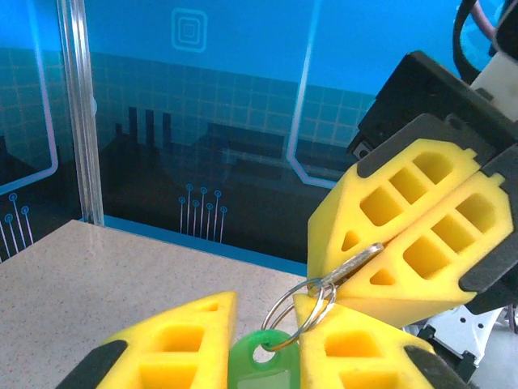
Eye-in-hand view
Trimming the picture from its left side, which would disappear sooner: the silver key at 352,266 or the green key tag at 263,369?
the green key tag
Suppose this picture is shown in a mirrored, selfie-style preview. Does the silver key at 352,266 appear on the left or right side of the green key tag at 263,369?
left
